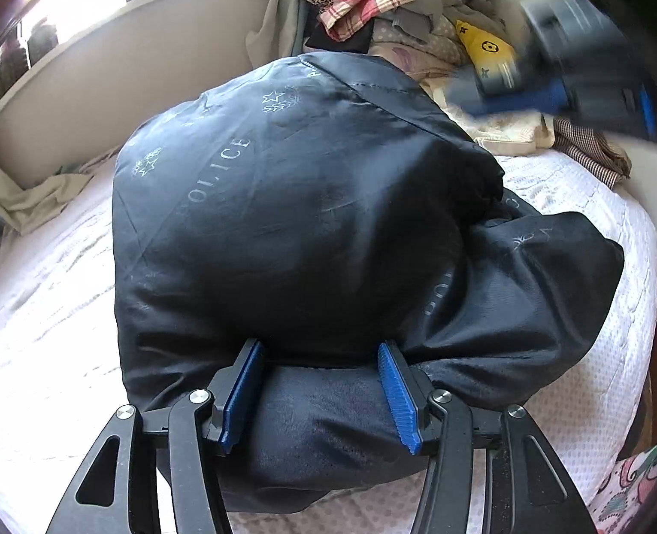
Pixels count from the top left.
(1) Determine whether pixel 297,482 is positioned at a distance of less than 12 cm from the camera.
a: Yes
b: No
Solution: a
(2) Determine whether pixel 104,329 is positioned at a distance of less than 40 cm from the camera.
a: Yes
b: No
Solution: a
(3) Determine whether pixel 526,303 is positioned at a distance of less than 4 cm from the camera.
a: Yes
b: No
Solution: b
